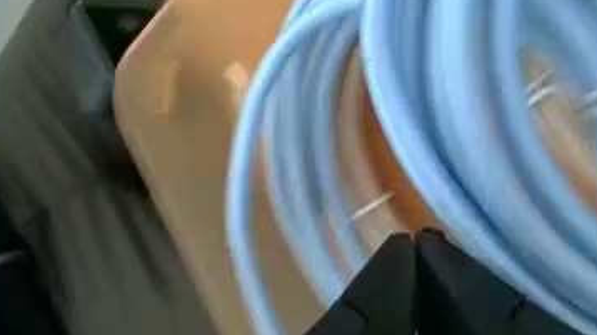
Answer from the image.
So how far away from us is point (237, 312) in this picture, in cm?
~17.9 cm.
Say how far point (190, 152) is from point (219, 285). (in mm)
~46 mm.
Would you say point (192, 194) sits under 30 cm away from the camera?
Yep.
